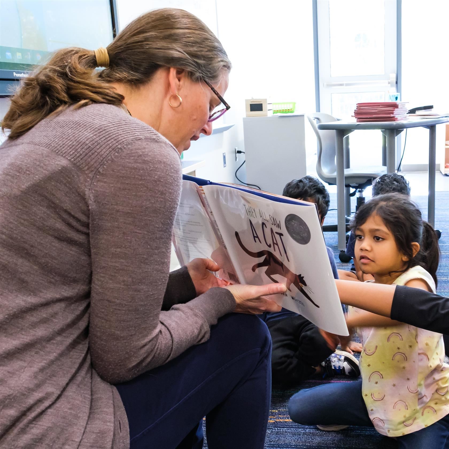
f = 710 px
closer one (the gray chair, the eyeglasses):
the eyeglasses
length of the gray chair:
68 centimeters
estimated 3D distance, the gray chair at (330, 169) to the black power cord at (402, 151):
173 centimeters
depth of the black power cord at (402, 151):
490 centimeters
